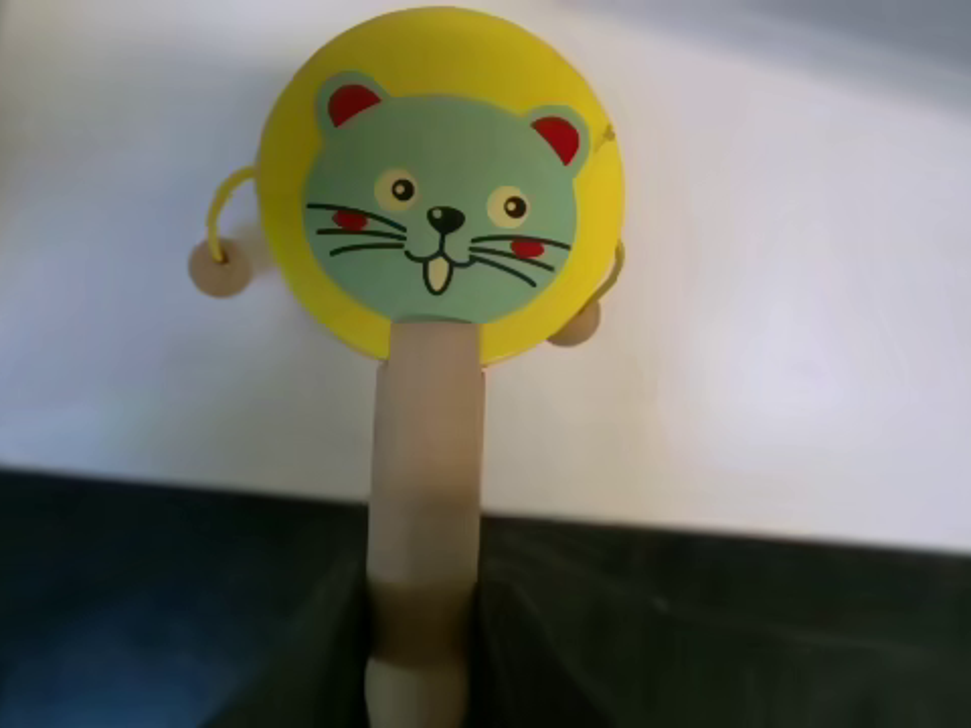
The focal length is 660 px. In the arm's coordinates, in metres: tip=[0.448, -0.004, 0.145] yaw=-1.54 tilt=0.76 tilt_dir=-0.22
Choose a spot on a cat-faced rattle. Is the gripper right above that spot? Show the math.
Cat-faced rattle: at (446, 193)
Going straight down, the gripper lands at: (421, 573)
Offset right in the picture ≈ -0.003 m
Offset up in the picture ≈ 0.052 m
Picture right, in the arm's axes = (cos(yaw), sin(yaw)) = (cos(-1.54), sin(-1.54)) = (0.031, -1.000)
Picture up, in the arm's axes = (-sin(yaw), cos(yaw)) = (1.000, 0.031)
Move = offset right × picture right + offset up × picture up = -0.003 × (0.031, -1.000) + 0.052 × (1.000, 0.031) = (0.052, 0.005) m
New position = tip + move = (0.448, -0.004) + (0.052, 0.005) = (0.500, 0.001) m
Length of the move = √(0.052² + 0.005²) = 0.052 m
Lined up (within 0.02 m)? 0.052 ≥ 0.02, so no
